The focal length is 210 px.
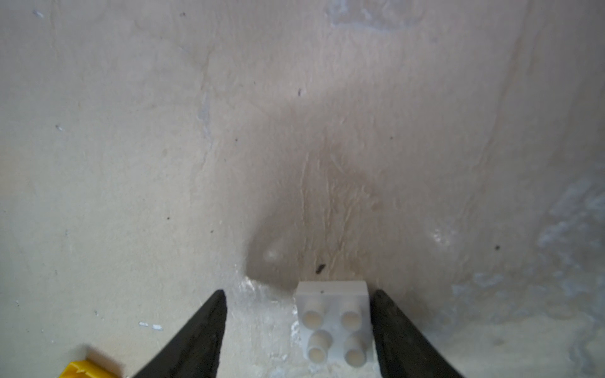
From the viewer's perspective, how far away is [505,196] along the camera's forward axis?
0.264ft

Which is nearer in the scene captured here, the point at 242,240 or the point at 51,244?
the point at 242,240

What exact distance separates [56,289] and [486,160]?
0.25 metres

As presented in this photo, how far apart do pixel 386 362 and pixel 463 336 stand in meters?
0.04

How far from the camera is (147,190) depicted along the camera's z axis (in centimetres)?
11.2

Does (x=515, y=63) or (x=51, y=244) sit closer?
(x=515, y=63)

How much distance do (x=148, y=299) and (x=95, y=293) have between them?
0.04 metres

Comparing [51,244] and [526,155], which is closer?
[526,155]

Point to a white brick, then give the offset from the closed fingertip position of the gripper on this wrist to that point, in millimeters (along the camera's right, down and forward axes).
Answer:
(333, 320), offset (16, 3, -4)

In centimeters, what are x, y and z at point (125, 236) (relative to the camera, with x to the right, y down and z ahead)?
(-9.8, 2.6, 11.9)

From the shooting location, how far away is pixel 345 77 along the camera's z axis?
0.09m

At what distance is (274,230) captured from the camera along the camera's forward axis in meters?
0.10

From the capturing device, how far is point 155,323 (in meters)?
0.12

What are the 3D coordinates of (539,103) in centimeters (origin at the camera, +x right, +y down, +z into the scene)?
(8.4, -2.7, 7.4)

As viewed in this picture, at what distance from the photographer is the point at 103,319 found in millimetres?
133

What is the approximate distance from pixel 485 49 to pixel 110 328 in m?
0.23

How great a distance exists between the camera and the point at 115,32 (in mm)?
101

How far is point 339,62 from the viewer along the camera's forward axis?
0.08 m
